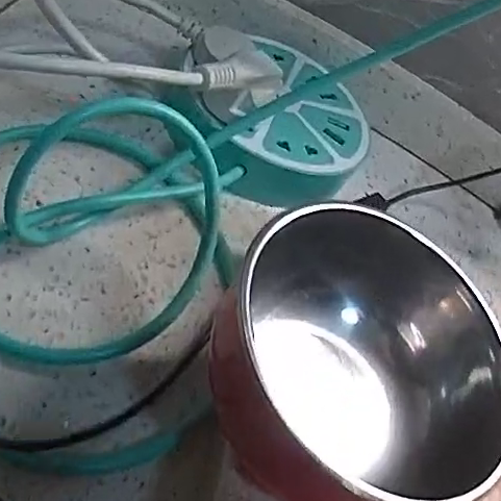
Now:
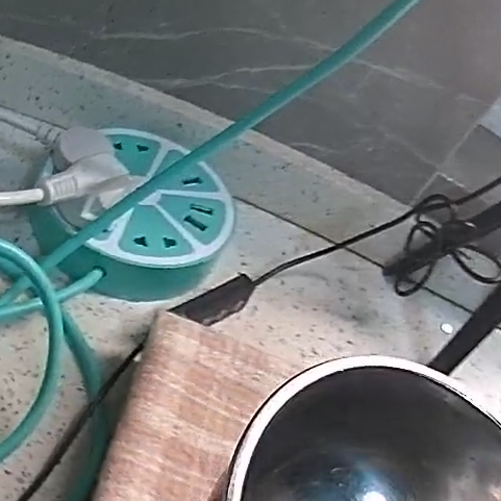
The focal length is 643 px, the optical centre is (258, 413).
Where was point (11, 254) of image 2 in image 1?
[178, 123]
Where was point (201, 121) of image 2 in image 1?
[337, 40]
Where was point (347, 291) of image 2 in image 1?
[463, 226]
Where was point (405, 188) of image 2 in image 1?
out of view
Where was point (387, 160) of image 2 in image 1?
out of view
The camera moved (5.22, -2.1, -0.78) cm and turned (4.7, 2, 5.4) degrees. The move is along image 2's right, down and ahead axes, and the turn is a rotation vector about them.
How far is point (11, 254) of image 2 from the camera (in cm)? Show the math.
Same point in image 1: (178, 123)
Lens distortion: too large to triangulate
Depth ~ 23.2 cm
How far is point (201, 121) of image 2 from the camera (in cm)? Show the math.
Same point in image 1: (337, 40)
Lens distortion: too large to triangulate
Depth ~ 37.7 cm
